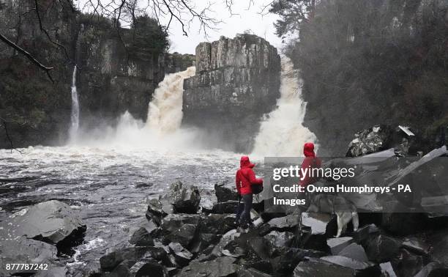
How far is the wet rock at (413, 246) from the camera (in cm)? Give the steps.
Edges: (403, 241), (428, 253)
Physical span ≈ 39.5 cm
Apparent span = √((428 − 403)² + (253 − 241)²) = 28 px
Focal length ≈ 300 px
Distance from the camera = focal length × physical span / apparent span = 300 × 39.5 / 28 = 423.2 cm
